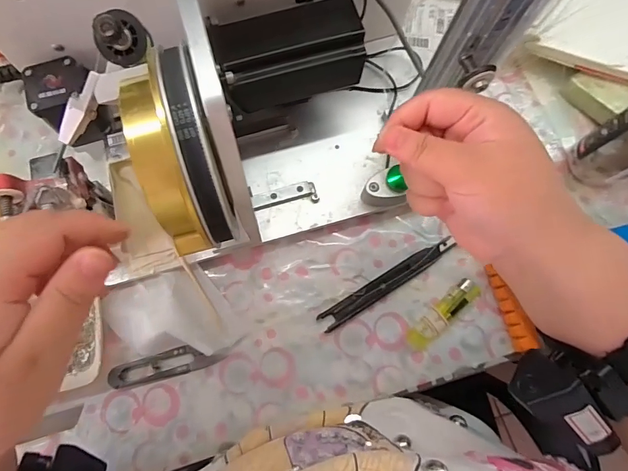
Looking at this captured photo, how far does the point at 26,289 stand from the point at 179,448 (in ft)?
0.774

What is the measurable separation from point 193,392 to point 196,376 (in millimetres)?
14

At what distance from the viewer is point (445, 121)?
0.232 metres

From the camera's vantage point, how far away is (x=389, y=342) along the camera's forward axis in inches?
14.37

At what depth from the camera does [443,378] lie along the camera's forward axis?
14.29 inches

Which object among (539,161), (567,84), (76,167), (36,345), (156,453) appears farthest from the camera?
(567,84)

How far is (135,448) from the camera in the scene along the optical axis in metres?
0.325

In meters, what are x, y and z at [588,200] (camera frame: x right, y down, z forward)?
(0.260, -0.034, 0.407)

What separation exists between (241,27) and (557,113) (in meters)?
0.328

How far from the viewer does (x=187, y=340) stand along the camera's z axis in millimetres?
329

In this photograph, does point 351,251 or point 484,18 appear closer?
point 484,18

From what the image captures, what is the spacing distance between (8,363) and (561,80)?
51.6cm

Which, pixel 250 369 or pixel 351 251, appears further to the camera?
pixel 351 251

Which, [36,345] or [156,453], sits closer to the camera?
[36,345]

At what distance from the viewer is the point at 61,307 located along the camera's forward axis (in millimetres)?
155

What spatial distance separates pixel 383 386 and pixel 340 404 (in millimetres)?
41

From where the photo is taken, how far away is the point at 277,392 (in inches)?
13.67

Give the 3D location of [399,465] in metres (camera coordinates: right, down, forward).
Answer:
(0.050, 0.135, 0.240)

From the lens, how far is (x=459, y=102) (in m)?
0.226

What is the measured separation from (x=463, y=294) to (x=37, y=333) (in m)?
0.332

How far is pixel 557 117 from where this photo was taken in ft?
1.412

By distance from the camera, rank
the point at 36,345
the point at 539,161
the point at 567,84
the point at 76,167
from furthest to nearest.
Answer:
the point at 567,84 > the point at 76,167 > the point at 539,161 > the point at 36,345

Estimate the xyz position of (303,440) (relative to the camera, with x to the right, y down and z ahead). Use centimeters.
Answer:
(-0.8, 15.1, 29.3)
